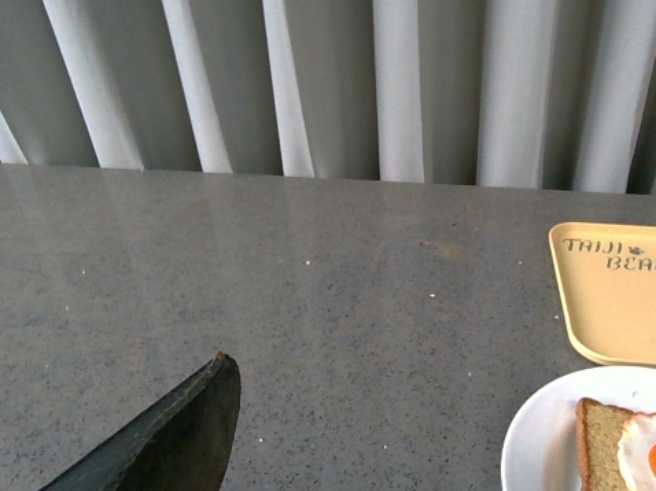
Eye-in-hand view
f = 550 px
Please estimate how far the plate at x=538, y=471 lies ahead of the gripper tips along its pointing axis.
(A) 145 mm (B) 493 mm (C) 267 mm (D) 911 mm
A
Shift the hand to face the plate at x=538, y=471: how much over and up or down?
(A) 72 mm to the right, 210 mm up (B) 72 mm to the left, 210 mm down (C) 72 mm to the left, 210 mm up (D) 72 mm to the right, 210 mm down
D
